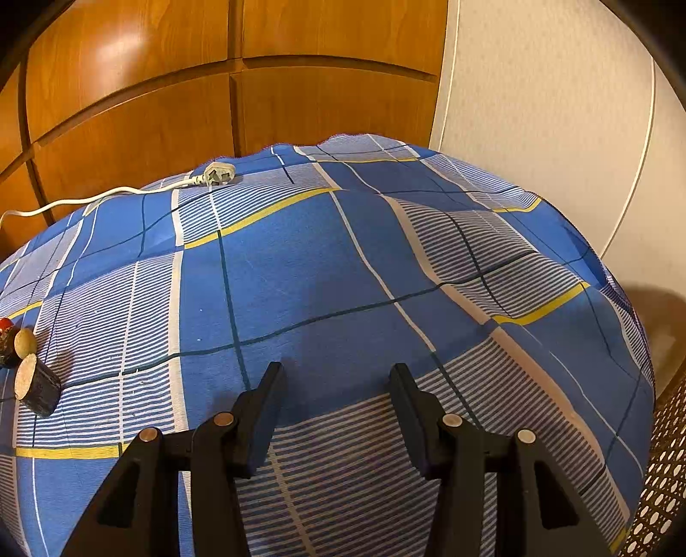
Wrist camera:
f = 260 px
<question>Does the gap between the lens and the blue checked cloth at <343, 278> exceed 0.32 m?</question>
<answer>no</answer>
<question>Which one's nearer, pixel <330, 239> or pixel <427, 192>?</question>
<answer>pixel <330, 239></answer>
<question>camera to pixel <186, 487> distance pls
Use meters. Number only.</question>
<answer>0.078</answer>
<question>I want to know how far the plug at <217, 175> is from the camera. Use meters. Number only.</question>
<answer>0.254</answer>
<question>How far away does pixel <225, 88> sit from the point where this was shot, in meters? Number only.</question>
<answer>0.269</answer>
<question>Where along the depth axis is pixel <367, 267>, counting from the camera, in meters? Number only.</question>
<answer>0.180</answer>
<question>Tell me how far it is between pixel <384, 165> and pixel <225, 88>. Use meters. Number only.</question>
<answer>0.269</answer>
<question>how much behind pixel <181, 389> is pixel <384, 165>
Use meters. Number only.</question>
<answer>0.222</answer>
